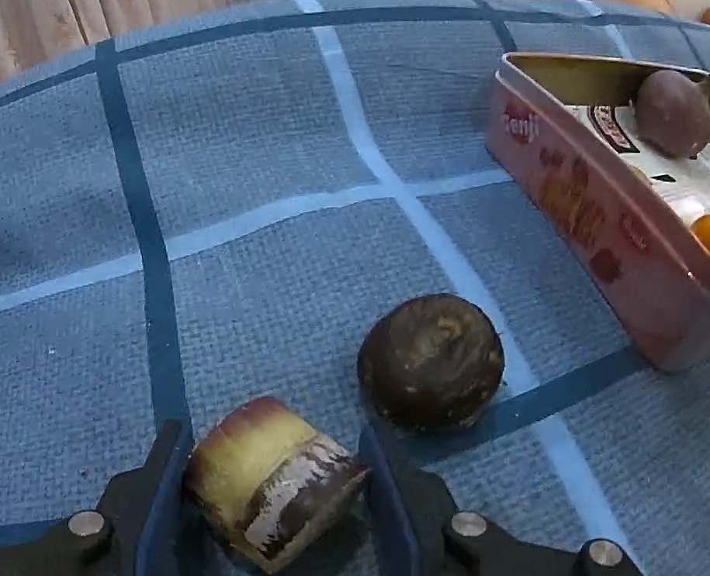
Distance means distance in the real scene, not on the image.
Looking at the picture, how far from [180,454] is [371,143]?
0.542ft

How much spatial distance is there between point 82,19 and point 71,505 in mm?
1360

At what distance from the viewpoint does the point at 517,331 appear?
0.152m

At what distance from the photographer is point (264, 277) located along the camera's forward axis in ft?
0.545

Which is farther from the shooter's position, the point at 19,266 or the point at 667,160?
the point at 667,160

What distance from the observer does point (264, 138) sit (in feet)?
0.665

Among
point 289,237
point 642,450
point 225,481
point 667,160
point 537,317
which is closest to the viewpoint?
point 225,481

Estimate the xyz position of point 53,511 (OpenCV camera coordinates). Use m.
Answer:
(-0.083, 0.064, 0.104)

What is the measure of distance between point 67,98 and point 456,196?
0.179 metres

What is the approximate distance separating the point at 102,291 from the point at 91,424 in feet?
0.191

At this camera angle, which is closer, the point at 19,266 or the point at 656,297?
the point at 656,297

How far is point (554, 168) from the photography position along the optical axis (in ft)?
0.589

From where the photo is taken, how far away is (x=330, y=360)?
14.3 centimetres

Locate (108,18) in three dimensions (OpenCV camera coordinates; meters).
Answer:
(-0.685, -0.817, 1.106)

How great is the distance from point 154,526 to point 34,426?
81mm

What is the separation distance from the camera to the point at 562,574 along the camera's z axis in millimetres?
68

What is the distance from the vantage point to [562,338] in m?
0.150

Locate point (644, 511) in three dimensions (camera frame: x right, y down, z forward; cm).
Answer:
(8.7, 6.2, 10.9)

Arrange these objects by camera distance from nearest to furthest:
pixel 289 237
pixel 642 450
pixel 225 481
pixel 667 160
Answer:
pixel 225 481 < pixel 642 450 < pixel 289 237 < pixel 667 160

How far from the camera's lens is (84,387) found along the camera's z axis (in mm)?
133

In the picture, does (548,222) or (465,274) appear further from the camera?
(548,222)

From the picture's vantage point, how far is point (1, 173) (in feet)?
0.542

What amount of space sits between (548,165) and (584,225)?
0.100ft
